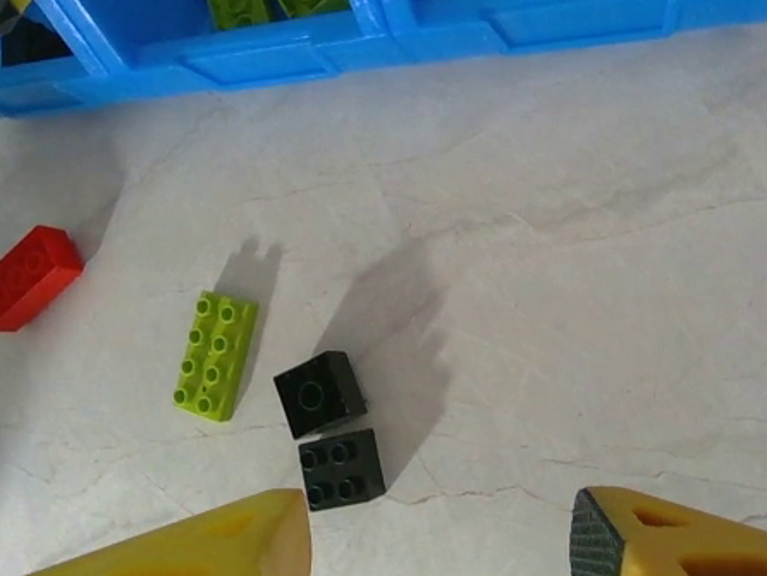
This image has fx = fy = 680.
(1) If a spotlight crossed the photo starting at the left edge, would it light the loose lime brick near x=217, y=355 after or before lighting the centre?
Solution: Before.
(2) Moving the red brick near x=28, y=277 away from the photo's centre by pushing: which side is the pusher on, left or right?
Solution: Right.
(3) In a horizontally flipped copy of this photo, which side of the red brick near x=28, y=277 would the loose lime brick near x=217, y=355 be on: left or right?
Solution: Left.
